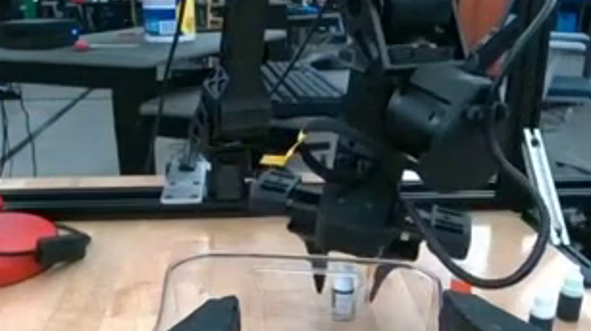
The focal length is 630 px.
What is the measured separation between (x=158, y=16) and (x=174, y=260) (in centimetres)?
76.8

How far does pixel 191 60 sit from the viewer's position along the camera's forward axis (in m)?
1.15

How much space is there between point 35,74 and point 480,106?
0.97 metres

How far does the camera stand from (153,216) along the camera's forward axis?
29.15 inches

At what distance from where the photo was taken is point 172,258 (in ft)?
2.09

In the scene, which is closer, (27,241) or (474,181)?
(474,181)

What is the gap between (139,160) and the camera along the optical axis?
113.0 cm

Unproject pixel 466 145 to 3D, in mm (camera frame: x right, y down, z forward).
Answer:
(109, -12, 403)

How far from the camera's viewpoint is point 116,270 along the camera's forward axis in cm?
60.6

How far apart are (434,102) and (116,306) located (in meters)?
0.33

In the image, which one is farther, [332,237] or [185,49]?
[185,49]

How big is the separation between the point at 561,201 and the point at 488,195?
0.09m

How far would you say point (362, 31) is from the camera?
0.43 meters

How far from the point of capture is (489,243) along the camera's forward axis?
0.69 metres

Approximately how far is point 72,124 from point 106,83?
276.2 cm

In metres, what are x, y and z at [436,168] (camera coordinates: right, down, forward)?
(0.089, 0.002, 0.402)

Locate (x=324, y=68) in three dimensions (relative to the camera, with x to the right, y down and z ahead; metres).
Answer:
(0.060, -0.206, 1.352)

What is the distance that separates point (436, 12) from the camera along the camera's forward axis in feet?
1.45

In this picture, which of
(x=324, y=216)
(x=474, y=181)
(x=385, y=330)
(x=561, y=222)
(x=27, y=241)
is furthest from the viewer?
(x=561, y=222)

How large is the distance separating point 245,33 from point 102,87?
1.703 feet

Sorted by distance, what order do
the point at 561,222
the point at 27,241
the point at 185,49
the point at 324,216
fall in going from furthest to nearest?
the point at 185,49 → the point at 561,222 → the point at 27,241 → the point at 324,216

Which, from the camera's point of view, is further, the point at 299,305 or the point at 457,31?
the point at 299,305

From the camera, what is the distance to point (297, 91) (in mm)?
1037
